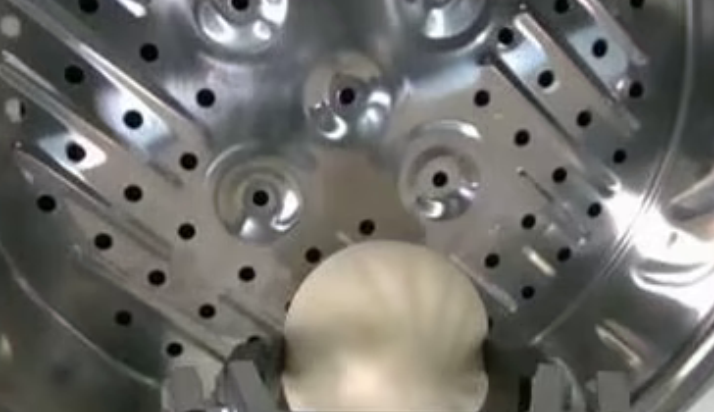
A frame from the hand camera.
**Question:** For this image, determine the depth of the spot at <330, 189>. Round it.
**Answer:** Approximately 26 cm.

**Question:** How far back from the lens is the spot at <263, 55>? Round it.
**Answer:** It's roughly 24 cm from the lens.

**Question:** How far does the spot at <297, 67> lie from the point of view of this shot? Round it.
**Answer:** Close to 24 cm.

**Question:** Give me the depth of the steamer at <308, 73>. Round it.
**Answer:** Maybe 24 cm.

